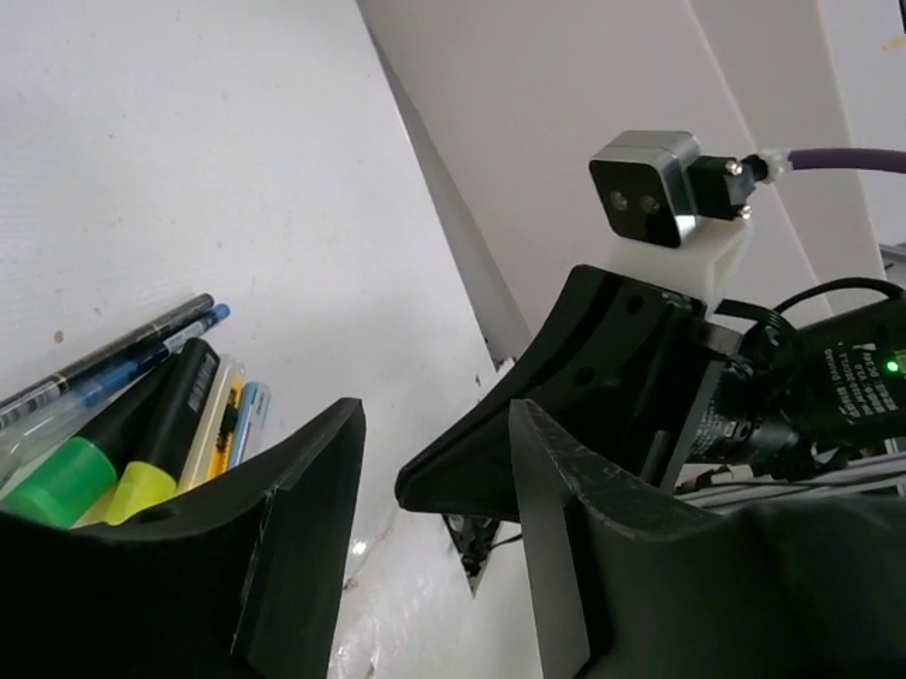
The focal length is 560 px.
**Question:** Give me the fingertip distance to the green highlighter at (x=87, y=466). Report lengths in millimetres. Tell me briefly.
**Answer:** 167 mm, roughly.

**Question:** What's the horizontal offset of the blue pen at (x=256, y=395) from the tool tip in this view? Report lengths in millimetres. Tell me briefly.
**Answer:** Around 116 mm left.

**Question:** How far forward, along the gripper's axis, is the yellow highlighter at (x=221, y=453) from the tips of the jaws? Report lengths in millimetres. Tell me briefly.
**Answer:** Looks like 64 mm.

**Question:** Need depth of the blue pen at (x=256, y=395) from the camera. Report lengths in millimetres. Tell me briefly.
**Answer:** Approximately 337 mm.

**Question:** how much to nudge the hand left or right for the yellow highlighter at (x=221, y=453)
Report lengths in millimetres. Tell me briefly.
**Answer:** Roughly 123 mm left.

